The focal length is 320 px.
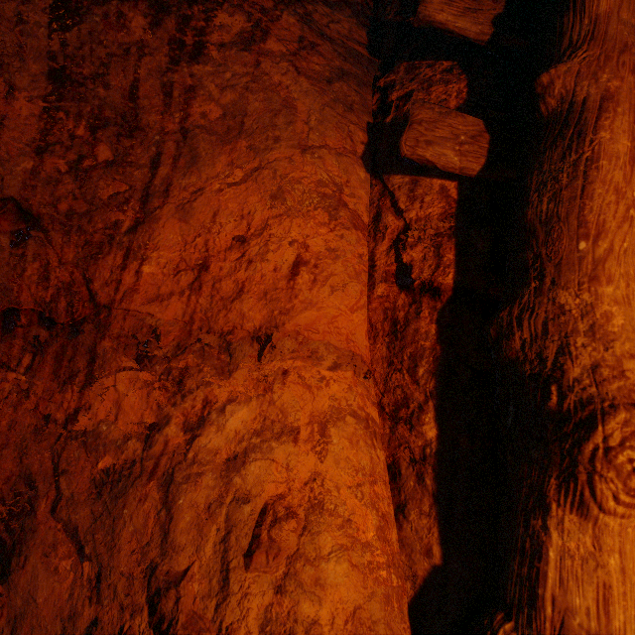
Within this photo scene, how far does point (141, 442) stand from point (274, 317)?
0.67m

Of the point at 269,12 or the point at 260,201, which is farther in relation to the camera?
the point at 269,12

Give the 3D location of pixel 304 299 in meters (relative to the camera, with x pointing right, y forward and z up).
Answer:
(-0.05, 1.23, 0.07)

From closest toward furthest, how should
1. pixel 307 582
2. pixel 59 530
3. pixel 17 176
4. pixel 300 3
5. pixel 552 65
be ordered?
pixel 307 582 < pixel 552 65 < pixel 59 530 < pixel 17 176 < pixel 300 3

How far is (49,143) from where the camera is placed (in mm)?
1464

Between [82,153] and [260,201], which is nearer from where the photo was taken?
[260,201]

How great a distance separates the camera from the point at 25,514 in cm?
122

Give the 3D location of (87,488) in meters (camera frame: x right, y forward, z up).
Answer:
(-0.84, 1.16, -0.63)

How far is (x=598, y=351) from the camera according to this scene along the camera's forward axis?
727mm

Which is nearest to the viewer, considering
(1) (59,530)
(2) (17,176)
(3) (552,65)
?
(3) (552,65)

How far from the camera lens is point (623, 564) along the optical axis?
2.08ft

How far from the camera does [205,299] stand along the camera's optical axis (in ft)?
4.28

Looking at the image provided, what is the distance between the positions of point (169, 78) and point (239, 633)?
6.97 ft

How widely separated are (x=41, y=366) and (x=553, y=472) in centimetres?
185

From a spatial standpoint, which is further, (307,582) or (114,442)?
(114,442)

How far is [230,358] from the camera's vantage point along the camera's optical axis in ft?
4.03

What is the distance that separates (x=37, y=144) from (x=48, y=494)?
1517 mm

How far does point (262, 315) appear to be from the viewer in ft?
4.05

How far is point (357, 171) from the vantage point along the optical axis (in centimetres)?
149

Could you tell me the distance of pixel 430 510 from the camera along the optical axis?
1.02 metres

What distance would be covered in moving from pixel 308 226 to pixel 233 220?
322 millimetres

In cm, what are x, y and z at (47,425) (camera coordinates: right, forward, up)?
(-111, 130, -44)

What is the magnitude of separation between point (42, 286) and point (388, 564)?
69.0 inches
